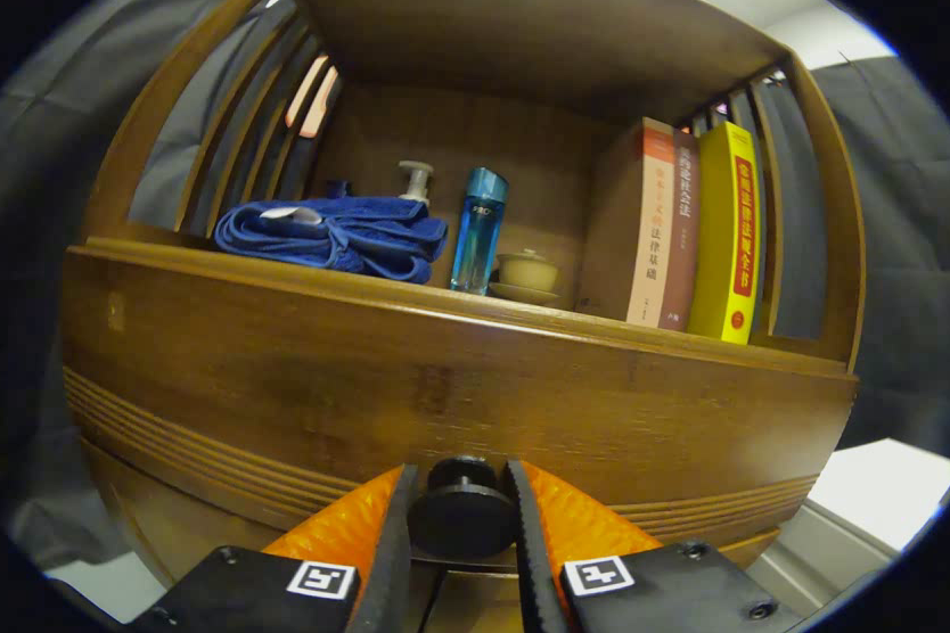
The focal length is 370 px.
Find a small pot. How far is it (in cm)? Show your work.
Position in the image: (529, 271)
Edges: (501, 264), (557, 274)
Apparent size = √((557 − 501)² + (274 − 264)²) = 57 px
Physical size ≈ 7.7 cm
Distance = focal length × physical size ÷ apparent size = 370 × 7.7 ÷ 57 = 50.0 cm
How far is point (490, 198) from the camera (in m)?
0.488
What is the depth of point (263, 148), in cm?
37.1
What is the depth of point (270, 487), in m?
0.143
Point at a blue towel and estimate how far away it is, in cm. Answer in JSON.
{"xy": [377, 237], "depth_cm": 28.2}
